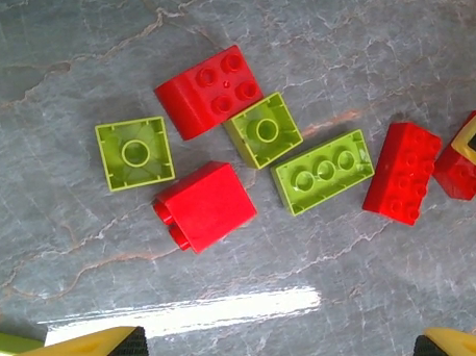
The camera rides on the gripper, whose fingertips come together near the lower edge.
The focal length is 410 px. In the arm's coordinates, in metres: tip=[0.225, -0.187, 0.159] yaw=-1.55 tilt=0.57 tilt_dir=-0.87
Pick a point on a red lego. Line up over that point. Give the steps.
Red lego: at (219, 89)
Spot straight below the gripper: (165, 237)
Error right in the image ≈ 0.030 m
Error up in the image ≈ 0.078 m
Image right, in the arm's axes = (cos(yaw), sin(yaw)) = (cos(-1.55), sin(-1.55)) = (0.021, -1.000)
Image up, in the arm's axes = (-sin(yaw), cos(yaw)) = (1.000, 0.021)
Move = error right · image right + error up · image up = 0.030 · (0.021, -1.000) + 0.078 · (1.000, 0.021) = (0.079, -0.028) m
New position = tip + move = (0.225, -0.187) + (0.079, -0.028) = (0.304, -0.215) m
Length of the move = √(0.079² + (-0.028)²) = 0.084 m
Lined up before the move (within 0.02 m)? 0.084 ≥ 0.02, so no
